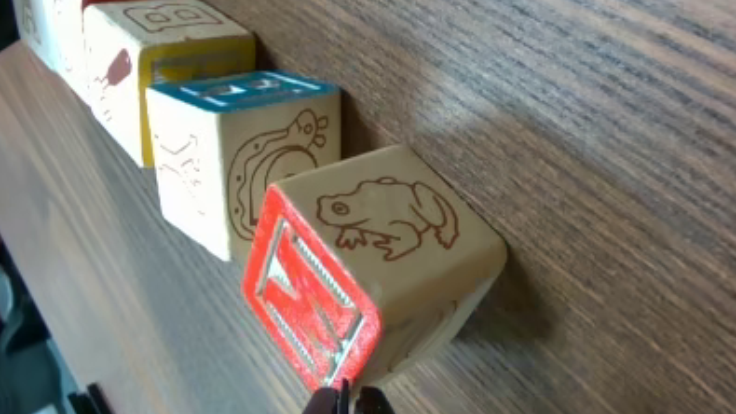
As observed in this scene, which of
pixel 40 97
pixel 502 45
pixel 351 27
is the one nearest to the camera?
pixel 502 45

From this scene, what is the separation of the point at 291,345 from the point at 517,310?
0.131 ft

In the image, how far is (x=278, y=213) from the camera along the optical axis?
9.8 centimetres

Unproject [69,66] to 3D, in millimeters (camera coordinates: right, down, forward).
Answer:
(-80, -38, 158)

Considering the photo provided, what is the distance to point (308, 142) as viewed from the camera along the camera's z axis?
121 millimetres

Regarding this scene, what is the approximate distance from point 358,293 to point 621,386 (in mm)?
44

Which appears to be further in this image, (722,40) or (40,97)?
(40,97)

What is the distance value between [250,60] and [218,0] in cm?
2.1

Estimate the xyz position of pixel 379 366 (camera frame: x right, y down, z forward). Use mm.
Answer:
(2, 25, 97)

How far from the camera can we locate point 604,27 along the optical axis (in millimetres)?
81

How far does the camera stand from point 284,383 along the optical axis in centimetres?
18.4

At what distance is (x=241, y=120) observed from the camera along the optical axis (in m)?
0.11

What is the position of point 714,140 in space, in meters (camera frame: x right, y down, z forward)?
(0.043, -0.008, 0.075)

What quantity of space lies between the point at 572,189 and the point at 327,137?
0.171ft

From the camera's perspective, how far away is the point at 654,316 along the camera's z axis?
0.09 m

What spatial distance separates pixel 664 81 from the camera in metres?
0.08

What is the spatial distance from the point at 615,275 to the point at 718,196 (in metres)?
0.02

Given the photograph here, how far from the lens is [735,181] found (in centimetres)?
7.5

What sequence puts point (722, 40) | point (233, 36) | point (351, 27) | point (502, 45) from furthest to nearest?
point (233, 36) > point (351, 27) > point (502, 45) > point (722, 40)

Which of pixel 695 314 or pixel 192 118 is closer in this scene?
pixel 695 314

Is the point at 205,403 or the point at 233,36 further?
the point at 205,403

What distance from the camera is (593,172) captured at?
0.290 feet

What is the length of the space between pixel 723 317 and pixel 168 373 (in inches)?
9.49
